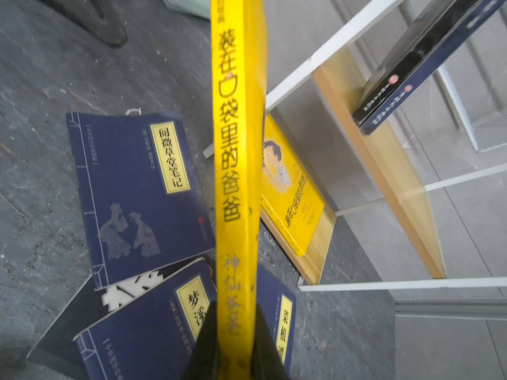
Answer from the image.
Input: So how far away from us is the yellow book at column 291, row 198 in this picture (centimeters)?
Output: approx. 38.3 cm
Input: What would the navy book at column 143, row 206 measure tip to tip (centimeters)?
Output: approx. 18.2 cm
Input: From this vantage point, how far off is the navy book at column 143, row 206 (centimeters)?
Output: approx. 24.4 cm
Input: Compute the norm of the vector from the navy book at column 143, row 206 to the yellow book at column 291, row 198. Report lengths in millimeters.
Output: approx. 247 mm
